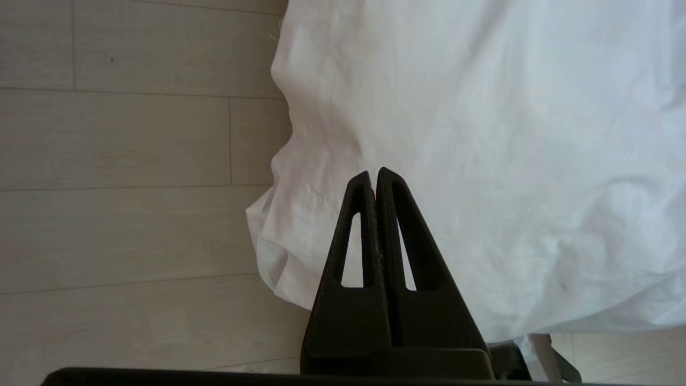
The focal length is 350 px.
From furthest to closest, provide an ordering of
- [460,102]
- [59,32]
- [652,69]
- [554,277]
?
1. [59,32]
2. [554,277]
3. [652,69]
4. [460,102]

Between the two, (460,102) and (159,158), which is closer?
(460,102)

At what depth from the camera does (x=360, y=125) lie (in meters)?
0.217

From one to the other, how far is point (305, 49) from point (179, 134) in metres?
0.612

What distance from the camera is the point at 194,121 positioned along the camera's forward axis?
0.745 m

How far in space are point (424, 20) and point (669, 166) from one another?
0.727 ft

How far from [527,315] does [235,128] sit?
659 millimetres

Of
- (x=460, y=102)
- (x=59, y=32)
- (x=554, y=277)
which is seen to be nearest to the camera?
(x=460, y=102)

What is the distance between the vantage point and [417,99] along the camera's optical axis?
0.680 ft

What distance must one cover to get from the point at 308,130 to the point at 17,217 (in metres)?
0.737

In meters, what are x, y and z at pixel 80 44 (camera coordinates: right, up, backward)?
(-0.532, 0.307, -0.688)

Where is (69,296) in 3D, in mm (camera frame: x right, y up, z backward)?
(-560, -198, -695)

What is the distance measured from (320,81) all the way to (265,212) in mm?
132

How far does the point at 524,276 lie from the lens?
11.31 inches

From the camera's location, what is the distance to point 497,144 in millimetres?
221

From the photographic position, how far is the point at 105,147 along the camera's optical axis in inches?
27.47

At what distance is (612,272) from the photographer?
29.4 centimetres

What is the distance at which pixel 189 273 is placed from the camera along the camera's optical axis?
0.748 metres

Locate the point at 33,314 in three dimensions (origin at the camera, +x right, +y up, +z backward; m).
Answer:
(-0.619, -0.231, -0.681)

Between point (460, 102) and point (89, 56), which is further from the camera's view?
point (89, 56)

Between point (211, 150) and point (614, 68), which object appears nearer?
point (614, 68)

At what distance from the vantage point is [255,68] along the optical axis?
0.780m

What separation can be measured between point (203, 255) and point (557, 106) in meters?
0.719
